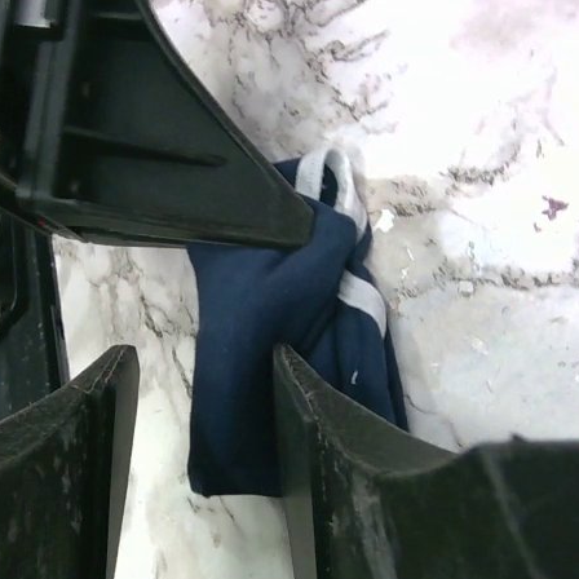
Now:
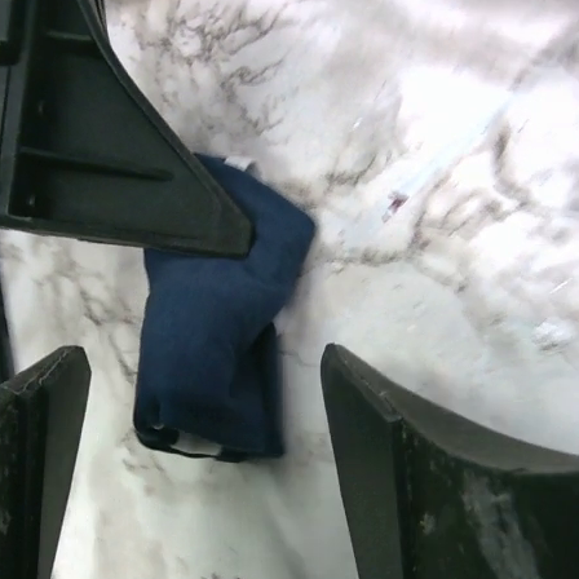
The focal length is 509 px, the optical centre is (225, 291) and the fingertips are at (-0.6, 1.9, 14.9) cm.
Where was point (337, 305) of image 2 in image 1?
[468, 337]
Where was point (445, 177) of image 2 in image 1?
out of view
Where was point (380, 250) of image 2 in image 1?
[529, 269]
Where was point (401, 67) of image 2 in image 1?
[556, 33]
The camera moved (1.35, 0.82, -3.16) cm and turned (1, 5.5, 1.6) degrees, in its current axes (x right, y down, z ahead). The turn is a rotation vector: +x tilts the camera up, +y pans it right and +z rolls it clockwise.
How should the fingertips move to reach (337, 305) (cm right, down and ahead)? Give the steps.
Same point in image 1: (468, 337)
Lens distortion: small
Corrected for the turn = (468, 337) rotated by (-1, -5.5, -1.6) degrees = (412, 338)
Parallax in x = 412 − 337 = 75 px
Pixels from centre = 412 − 225 = 187 px
Depth = (focal length × move right − pixels from centre × move ahead) / parallax = (509 × 1.35 − 187 × (-3.16)) / 75 = (687.15 − (-590.92)) / 75 = 1278.07 / 75 = 17.0 cm
Right of the camera = (x − centre x) × depth / focal length = (337 − 225) × 17.0 / 509 = 3.7 cm
Down from the camera = (y − centre y) × depth / focal length = (305 − 291) × 17.0 / 509 = 0.5 cm
Offset = (right, down, depth) − fingertips = (3.7, 0.5, 17.0) − (-0.6, 1.9, 14.9) = (4.3, -1.4, 2.1) cm
If I closed now, would that point be between the fingertips? no
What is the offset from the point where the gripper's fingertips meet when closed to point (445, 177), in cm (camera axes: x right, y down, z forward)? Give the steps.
Same point in image 1: out of view, so can't triangulate
Depth ≈ 15.8 cm
Right of the camera = (x − centre x) × depth / focal length = (445 − 225) × 15.8 / 509 = 6.8 cm
Down from the camera = (y − centre y) × depth / focal length = (177 − 291) × 15.8 / 509 = -3.5 cm
Offset = (right, down, depth) − fingertips = (6.8, -3.5, 15.8) − (-0.6, 1.9, 14.9) = (7.4, -5.4, 0.9) cm
If I closed now, would that point be between the fingertips? no
